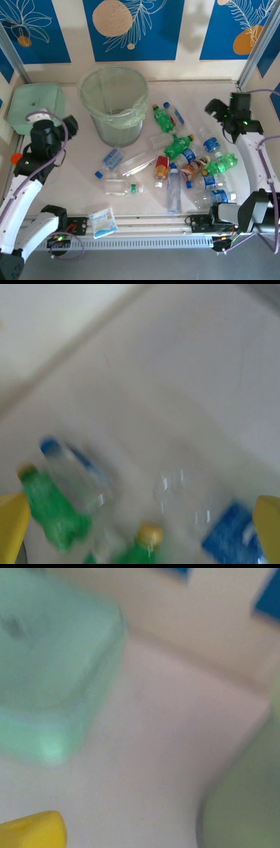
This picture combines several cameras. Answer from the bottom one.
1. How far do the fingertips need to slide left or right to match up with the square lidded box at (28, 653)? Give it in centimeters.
left by 17.7 cm
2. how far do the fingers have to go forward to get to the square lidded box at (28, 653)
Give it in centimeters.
25.2 cm
